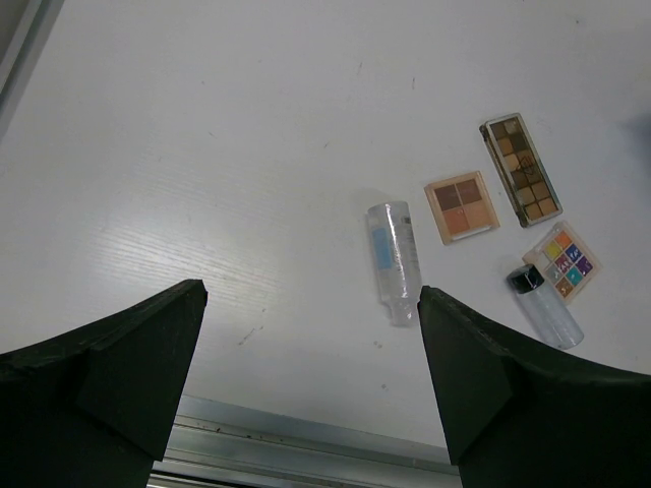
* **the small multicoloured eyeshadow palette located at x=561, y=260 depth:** 17.7 inches
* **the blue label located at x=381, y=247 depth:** 15.2 inches
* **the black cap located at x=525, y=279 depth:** 16.2 inches
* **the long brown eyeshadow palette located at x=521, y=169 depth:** 18.0 inches
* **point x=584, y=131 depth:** 19.3 inches
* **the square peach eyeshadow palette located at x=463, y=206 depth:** 17.1 inches
